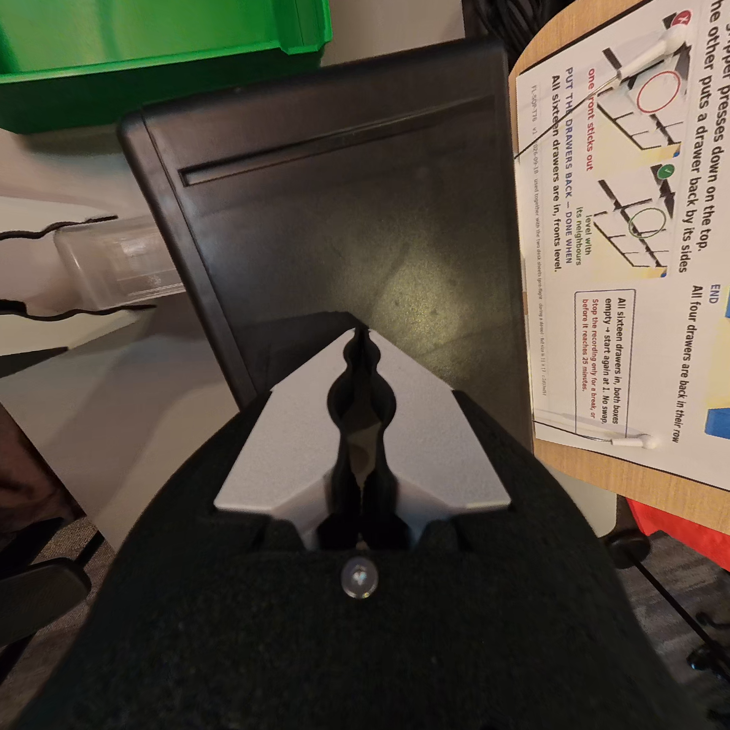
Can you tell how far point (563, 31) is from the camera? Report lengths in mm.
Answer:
approx. 178mm
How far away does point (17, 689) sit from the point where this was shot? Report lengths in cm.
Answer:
approx. 129.5cm
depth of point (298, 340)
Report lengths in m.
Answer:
approx. 0.146m
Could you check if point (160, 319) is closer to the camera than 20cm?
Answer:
nope
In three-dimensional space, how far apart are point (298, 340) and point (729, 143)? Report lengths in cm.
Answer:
approx. 23.3cm
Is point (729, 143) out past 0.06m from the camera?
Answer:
yep
